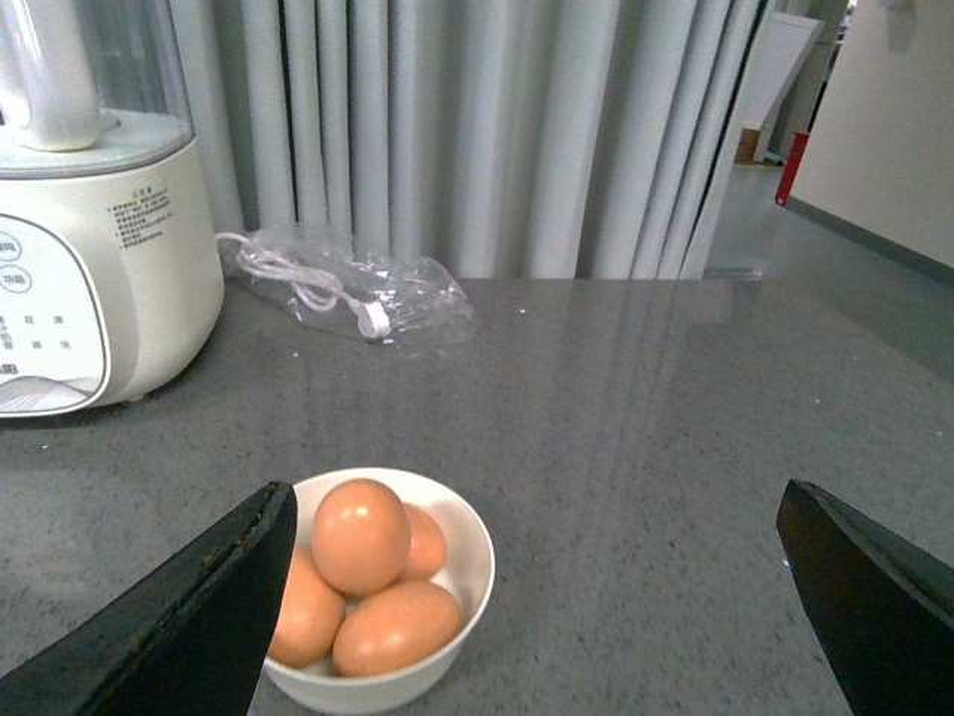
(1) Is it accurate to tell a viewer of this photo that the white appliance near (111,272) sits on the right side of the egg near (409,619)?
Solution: no
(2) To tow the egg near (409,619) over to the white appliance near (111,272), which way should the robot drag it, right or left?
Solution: left
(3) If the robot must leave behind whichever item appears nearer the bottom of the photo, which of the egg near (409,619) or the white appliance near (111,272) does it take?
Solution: the white appliance
